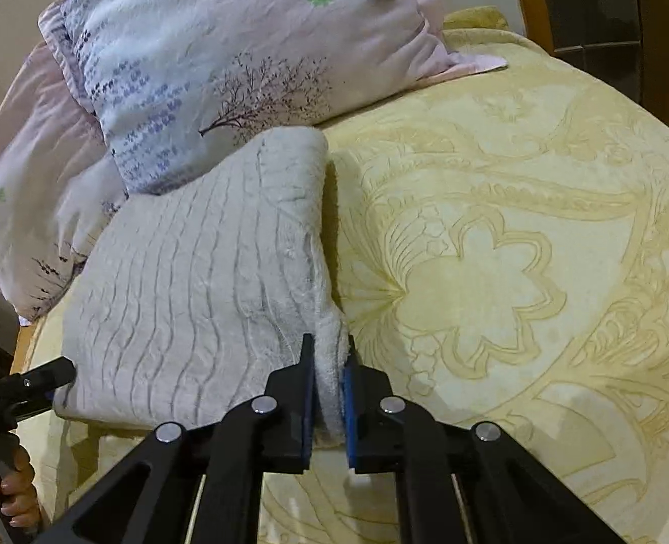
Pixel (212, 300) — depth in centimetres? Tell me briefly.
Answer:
Approximately 13 centimetres.
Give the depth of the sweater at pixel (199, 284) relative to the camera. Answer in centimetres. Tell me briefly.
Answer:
Estimated at 13 centimetres.
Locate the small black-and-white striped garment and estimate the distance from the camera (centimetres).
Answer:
I can't answer that: there isn't a small black-and-white striped garment in the photo.
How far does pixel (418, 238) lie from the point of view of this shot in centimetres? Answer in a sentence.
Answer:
The camera is 16 centimetres from pixel (418, 238).
